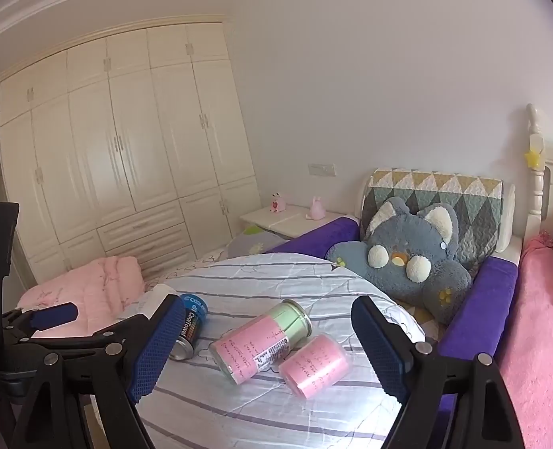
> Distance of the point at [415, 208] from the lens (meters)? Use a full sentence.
From the viewpoint of this photo, the point at [415, 208] is 0.89 m away.
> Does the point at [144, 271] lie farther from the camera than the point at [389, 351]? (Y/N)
Y.
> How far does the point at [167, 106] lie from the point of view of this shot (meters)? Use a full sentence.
Seen from the camera, the point at [167, 106] lies at a depth of 1.86 m.
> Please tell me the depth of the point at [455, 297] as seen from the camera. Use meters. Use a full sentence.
The estimated depth of the point at [455, 297] from the camera is 0.56 m.
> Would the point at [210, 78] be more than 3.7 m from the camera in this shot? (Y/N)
N.
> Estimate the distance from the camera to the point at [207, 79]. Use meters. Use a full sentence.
Measured from the camera, the point at [207, 79] is 2.00 m away.
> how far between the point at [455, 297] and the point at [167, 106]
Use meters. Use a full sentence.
The Euclidean distance from the point at [455, 297] to the point at [167, 106] measures 2.35 m.
